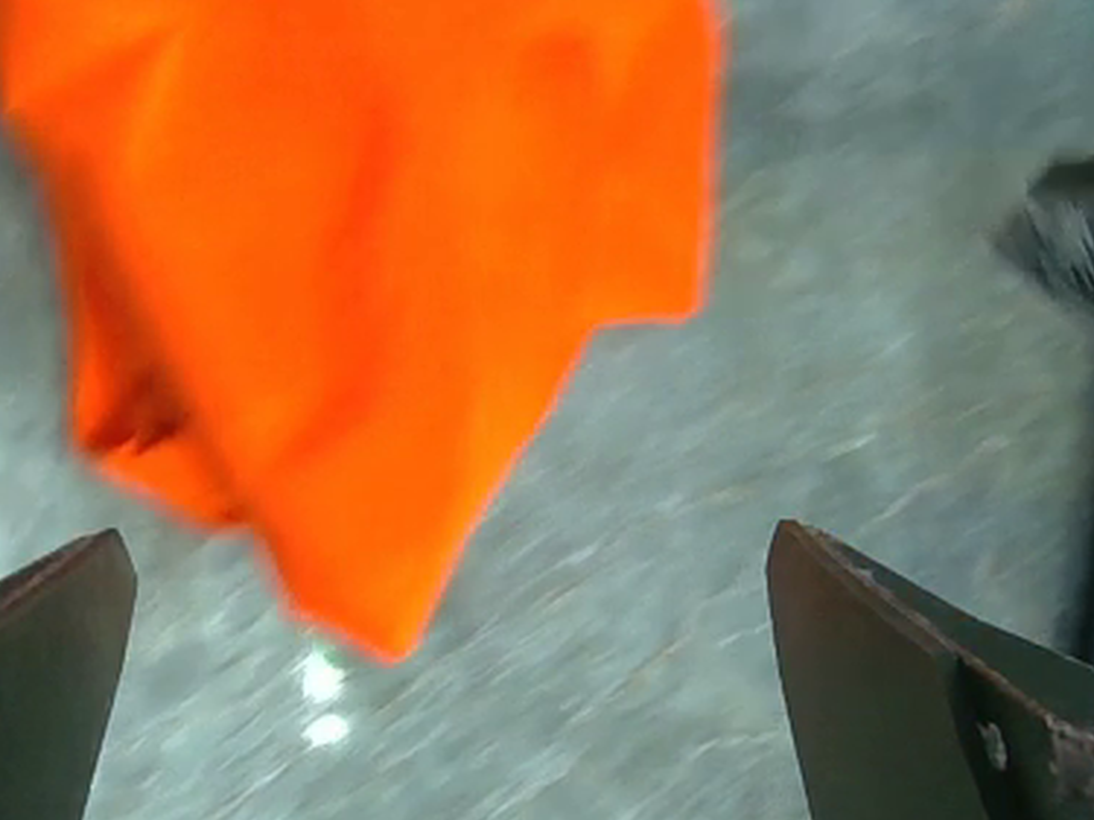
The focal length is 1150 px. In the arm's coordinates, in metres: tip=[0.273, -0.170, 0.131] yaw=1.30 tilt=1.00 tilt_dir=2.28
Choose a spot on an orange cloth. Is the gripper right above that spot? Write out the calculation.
Orange cloth: pixel (345, 30)
Where the gripper would land: (76, 460)
Gap right in the picture ~ 0.044 m
Gap up in the picture ~ 0.087 m
Picture right, in the arm's axes = (cos(yaw), sin(yaw)) = (cos(1.30), sin(1.30)) = (0.267, 0.964)
Picture up, in the arm's axes = (-sin(yaw), cos(yaw)) = (-0.964, 0.267)
Move = gap right * picture right + gap up * picture up = 0.044 * (0.267, 0.964) + 0.087 * (-0.964, 0.267) = (-0.072, 0.066) m
Goal = tip + move = (0.273, -0.170) + (-0.072, 0.066) = (0.201, -0.104) m
Length of the move = sqrt((-0.072)**2 + 0.066**2) = 0.098 m
Lined up (within 0.02 m)? 0.098 >= 0.02, so no
